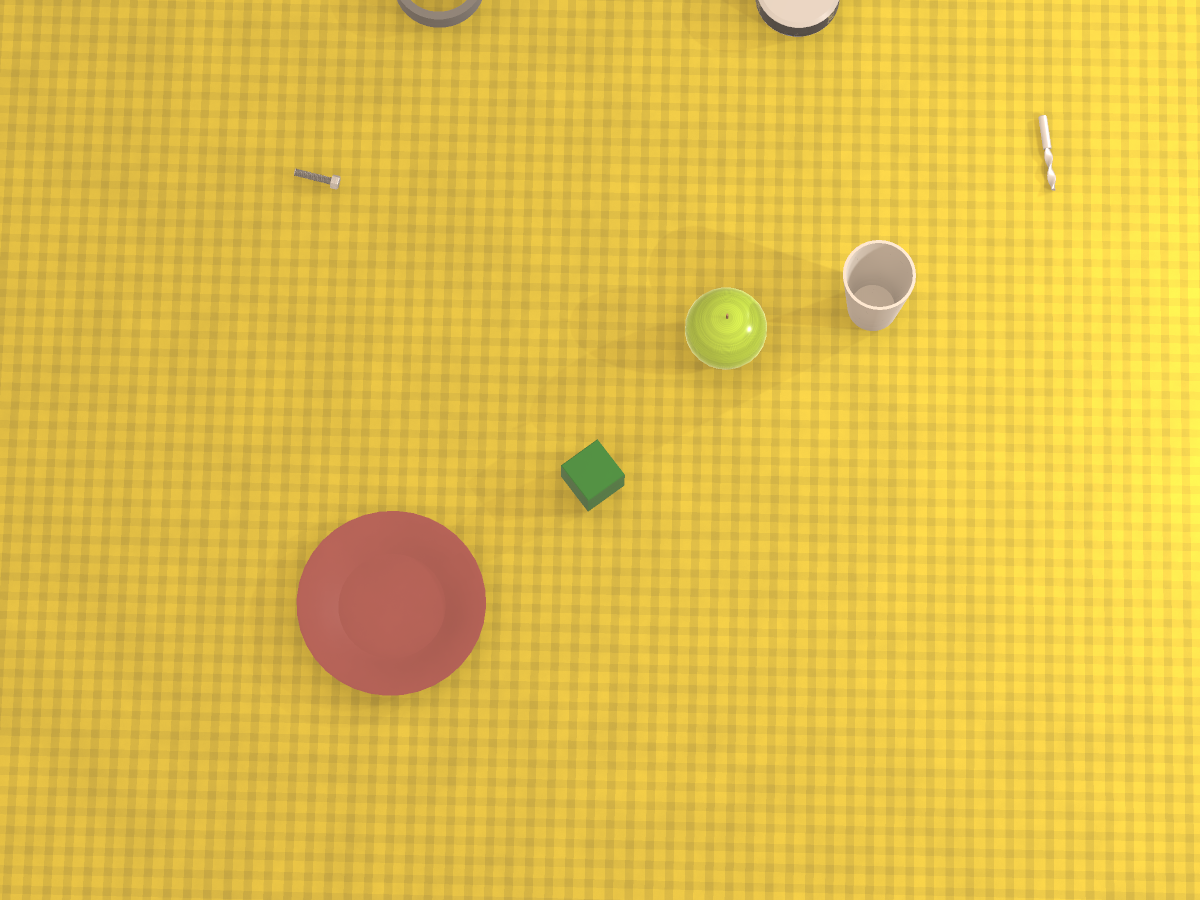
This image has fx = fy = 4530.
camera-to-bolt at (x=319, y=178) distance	4.5 metres
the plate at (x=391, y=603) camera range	4.4 metres
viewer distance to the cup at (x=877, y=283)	4.5 metres
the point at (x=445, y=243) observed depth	4.5 metres
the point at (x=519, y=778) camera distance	4.4 metres
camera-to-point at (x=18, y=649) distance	4.4 metres
